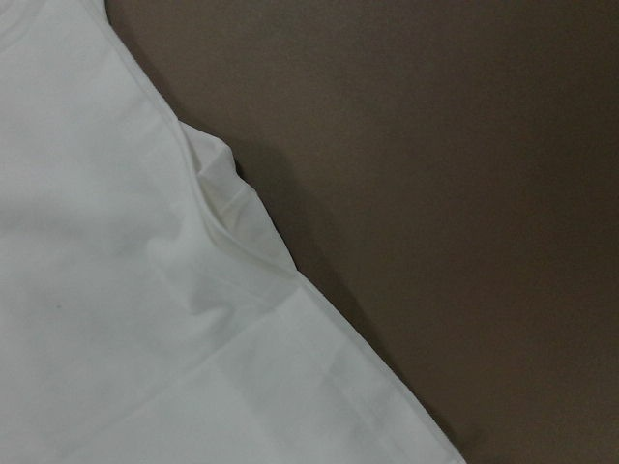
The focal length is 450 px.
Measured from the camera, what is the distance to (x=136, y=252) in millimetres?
238

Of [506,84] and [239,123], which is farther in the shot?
[239,123]

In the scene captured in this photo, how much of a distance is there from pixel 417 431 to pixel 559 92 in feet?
0.560

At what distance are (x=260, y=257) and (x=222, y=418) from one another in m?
0.085

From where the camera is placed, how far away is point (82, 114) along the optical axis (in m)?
0.246

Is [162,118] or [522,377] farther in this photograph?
[162,118]

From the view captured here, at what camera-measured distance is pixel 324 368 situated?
221mm

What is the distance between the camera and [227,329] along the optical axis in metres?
0.229

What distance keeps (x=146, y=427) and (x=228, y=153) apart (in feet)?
0.494

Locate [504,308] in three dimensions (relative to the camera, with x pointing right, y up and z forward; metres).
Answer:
(0.089, -0.036, 0.206)

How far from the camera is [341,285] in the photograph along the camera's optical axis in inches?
8.70

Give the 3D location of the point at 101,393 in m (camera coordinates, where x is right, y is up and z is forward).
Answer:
(-0.113, -0.088, 0.240)

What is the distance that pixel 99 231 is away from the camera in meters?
0.242

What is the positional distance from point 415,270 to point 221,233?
9.5 cm

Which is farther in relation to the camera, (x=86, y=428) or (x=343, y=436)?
(x=86, y=428)

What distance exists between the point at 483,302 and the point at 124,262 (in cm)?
18.3

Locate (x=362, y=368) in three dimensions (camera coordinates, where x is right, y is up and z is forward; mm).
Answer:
(25, -67, 217)

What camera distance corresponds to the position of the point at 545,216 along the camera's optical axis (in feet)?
0.667

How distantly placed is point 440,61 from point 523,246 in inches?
3.77

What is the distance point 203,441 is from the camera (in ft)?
0.755

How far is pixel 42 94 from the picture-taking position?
0.253 meters
